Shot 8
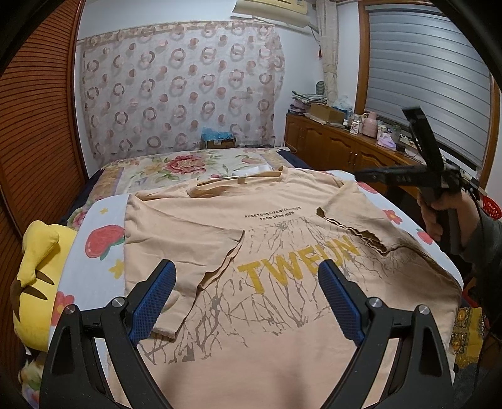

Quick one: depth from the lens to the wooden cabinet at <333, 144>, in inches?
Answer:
59.7 inches
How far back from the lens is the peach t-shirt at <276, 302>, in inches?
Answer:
7.4 inches
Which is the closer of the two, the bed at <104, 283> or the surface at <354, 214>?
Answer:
the bed at <104, 283>
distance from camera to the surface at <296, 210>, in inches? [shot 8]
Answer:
12.9 inches
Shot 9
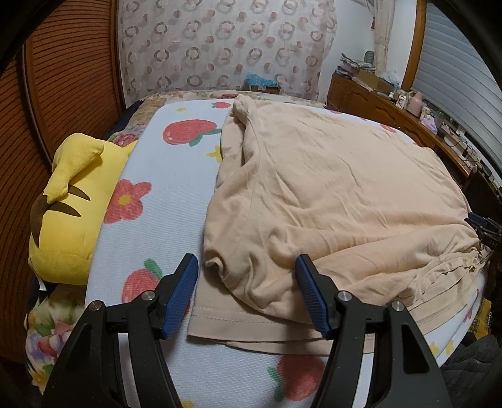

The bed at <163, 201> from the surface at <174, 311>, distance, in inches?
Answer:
3.8 inches
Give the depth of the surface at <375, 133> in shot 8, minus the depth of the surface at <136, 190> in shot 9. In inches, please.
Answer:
45.6 inches
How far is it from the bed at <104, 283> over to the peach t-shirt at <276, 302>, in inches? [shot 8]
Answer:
8.2 inches
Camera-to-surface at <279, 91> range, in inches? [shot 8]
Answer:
73.1 inches
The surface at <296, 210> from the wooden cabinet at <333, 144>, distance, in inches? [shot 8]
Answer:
58.6 inches
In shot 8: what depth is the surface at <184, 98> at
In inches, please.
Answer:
64.2 inches
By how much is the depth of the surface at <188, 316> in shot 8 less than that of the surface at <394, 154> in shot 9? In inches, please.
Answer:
3.5 inches
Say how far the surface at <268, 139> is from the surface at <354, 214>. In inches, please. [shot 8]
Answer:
79.4 inches
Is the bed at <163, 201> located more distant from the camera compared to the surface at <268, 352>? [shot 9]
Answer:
yep
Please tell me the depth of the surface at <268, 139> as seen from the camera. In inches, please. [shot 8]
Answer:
84.7 inches
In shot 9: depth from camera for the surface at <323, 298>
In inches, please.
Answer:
2.8 inches
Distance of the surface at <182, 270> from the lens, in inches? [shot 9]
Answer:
3.7 inches
